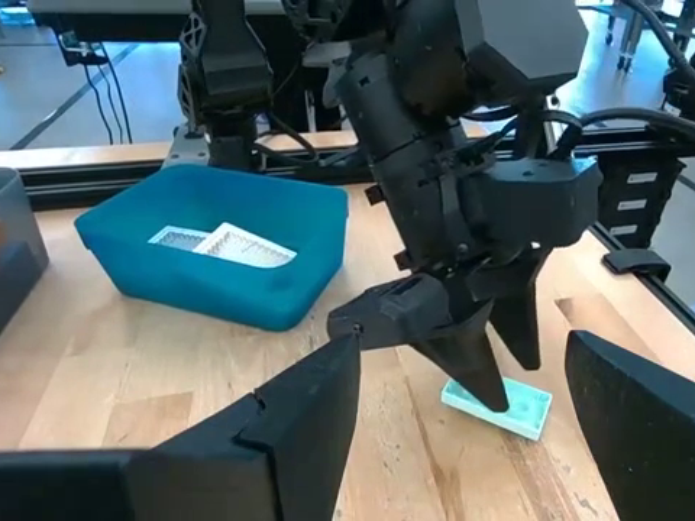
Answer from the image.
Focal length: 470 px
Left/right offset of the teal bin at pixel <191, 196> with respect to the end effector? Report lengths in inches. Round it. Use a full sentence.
With respect to the gripper tips, the lateral displacement of the teal bin at pixel <191, 196> is 9 in to the left.

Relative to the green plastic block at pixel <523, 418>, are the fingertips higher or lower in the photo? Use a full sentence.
In the photo, the fingertips appear higher than the green plastic block at pixel <523, 418>.

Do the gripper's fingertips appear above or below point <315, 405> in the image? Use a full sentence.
The gripper's fingertips appear above point <315, 405> in the image.

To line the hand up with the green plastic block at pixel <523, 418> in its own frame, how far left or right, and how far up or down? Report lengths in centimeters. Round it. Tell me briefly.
It's 5 cm to the right and 13 cm down.

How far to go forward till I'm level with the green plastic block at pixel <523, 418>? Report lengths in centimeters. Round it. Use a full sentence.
Along the gripper's pointing direction, the green plastic block at pixel <523, 418> lies ahead of the fingertips by 14 cm.

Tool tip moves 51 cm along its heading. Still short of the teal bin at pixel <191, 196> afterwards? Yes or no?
No

